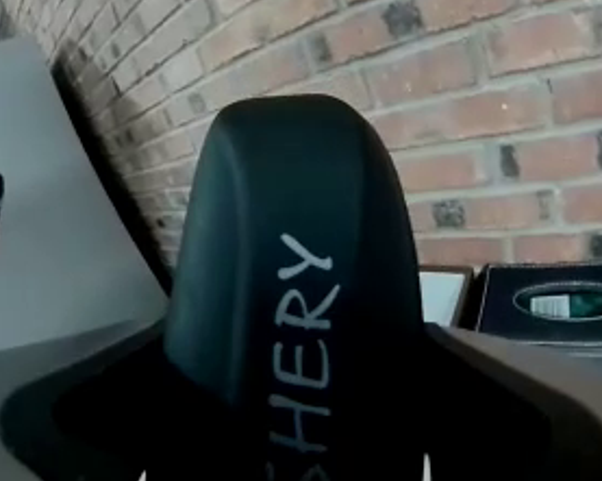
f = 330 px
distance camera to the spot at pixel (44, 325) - 684 mm.
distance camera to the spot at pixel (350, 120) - 99 mm.
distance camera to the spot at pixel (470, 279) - 401 mm.
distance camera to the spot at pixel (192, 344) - 93 mm.
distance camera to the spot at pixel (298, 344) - 89 mm.
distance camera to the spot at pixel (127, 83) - 593 mm.
